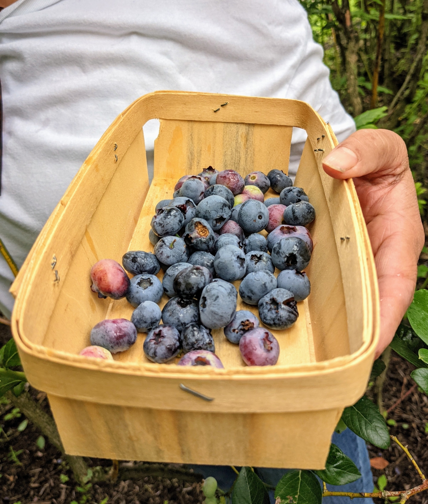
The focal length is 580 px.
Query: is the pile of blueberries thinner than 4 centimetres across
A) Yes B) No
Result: B
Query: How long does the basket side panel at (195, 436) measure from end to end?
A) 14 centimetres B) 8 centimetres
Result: B
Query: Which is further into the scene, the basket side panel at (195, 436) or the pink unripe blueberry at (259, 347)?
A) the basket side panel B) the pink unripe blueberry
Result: B
